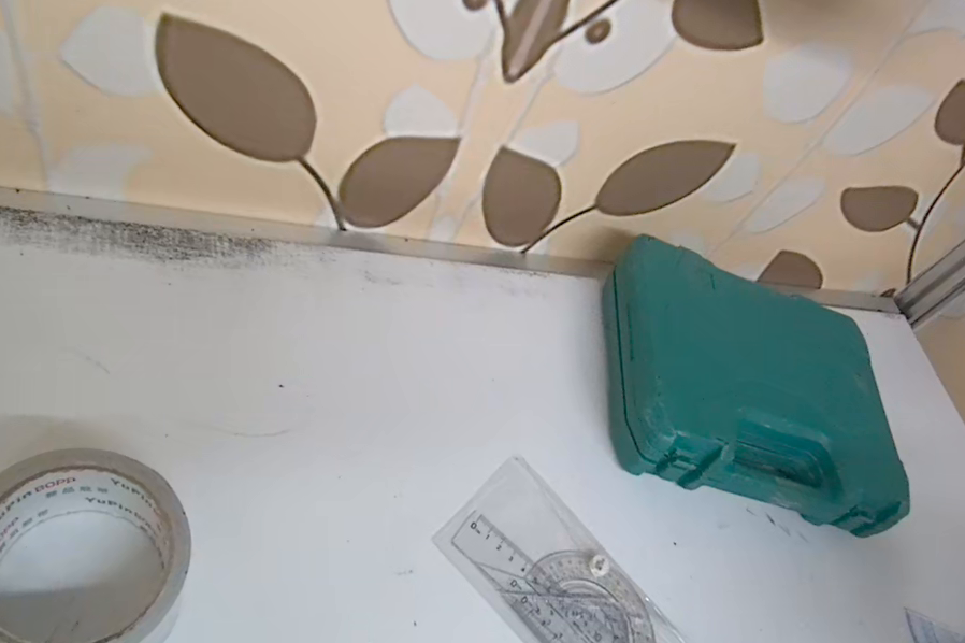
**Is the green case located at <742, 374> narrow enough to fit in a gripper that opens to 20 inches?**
Yes

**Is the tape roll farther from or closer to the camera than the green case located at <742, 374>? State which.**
Closer

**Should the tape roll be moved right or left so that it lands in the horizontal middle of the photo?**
Right

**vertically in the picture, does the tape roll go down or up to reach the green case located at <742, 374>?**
Up

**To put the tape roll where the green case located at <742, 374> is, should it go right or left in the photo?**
Right

